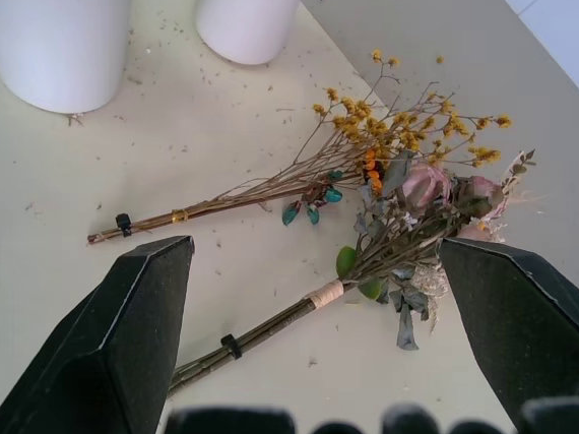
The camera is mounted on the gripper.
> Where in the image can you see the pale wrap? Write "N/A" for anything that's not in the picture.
(323, 295)
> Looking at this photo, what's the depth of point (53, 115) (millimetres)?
252
